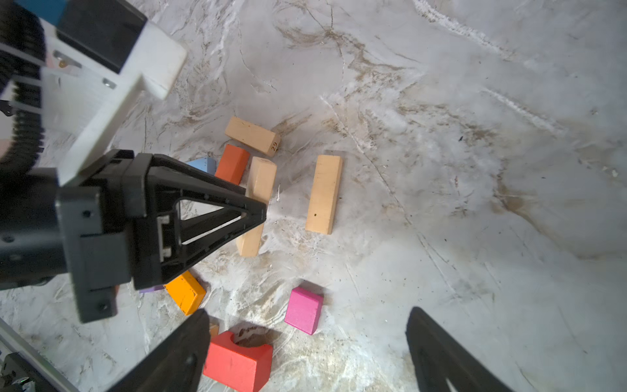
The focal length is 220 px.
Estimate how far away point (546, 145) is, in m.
0.178
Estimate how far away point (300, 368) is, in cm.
21.4
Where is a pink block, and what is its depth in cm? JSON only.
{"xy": [305, 302], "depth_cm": 20.8}
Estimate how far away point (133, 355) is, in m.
0.293
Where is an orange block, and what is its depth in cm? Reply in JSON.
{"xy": [186, 290], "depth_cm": 26.2}
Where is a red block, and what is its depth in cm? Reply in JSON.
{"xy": [238, 366], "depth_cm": 20.4}
